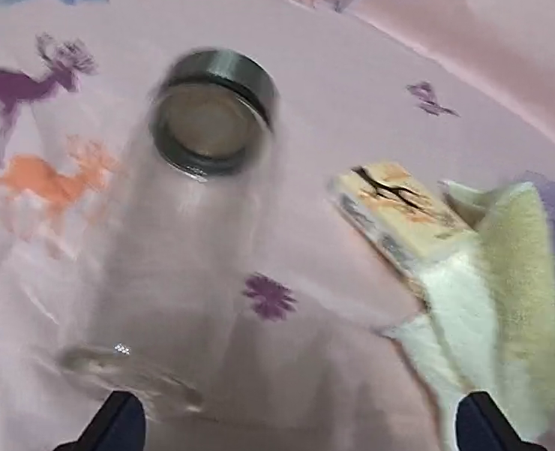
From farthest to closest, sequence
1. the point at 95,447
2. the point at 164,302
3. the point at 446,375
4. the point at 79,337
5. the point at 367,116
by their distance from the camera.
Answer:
the point at 367,116 → the point at 446,375 → the point at 164,302 → the point at 79,337 → the point at 95,447

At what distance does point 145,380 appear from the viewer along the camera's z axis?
14.0 centimetres

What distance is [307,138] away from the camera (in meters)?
0.299

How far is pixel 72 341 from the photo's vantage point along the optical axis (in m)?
0.167

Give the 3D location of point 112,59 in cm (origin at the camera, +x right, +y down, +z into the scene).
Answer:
(-10.7, -10.9, 27.2)

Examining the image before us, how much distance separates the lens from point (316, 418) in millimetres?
187

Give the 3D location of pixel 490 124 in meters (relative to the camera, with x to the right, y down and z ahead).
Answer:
(0.221, -0.110, 0.439)

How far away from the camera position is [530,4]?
1.515ft

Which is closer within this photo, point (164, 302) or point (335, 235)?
point (164, 302)

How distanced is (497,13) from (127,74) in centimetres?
44.1

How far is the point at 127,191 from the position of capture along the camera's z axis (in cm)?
22.0

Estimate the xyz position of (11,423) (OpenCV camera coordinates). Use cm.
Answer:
(-9.9, 6.9, 13.7)

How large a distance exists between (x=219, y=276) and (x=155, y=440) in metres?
0.082

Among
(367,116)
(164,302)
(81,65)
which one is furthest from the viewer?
(367,116)

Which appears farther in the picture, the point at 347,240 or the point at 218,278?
the point at 347,240

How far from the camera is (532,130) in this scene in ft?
1.627

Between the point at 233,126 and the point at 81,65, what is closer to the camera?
the point at 233,126

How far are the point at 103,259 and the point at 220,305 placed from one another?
0.057 m

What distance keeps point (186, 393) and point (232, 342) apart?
0.164 ft

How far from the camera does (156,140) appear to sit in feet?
0.770

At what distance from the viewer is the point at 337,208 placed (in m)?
0.270

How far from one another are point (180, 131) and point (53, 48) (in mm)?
119
